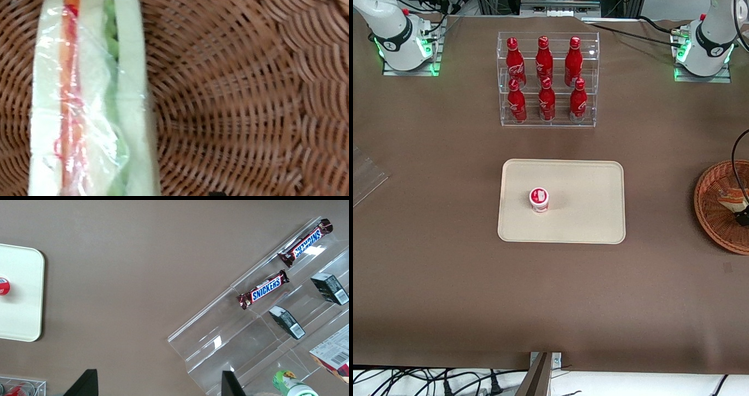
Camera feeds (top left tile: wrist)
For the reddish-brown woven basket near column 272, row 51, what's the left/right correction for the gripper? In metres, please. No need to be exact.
right by 0.09 m
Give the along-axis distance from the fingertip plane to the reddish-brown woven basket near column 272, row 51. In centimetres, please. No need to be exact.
4 cm
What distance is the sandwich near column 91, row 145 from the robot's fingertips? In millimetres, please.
30 mm
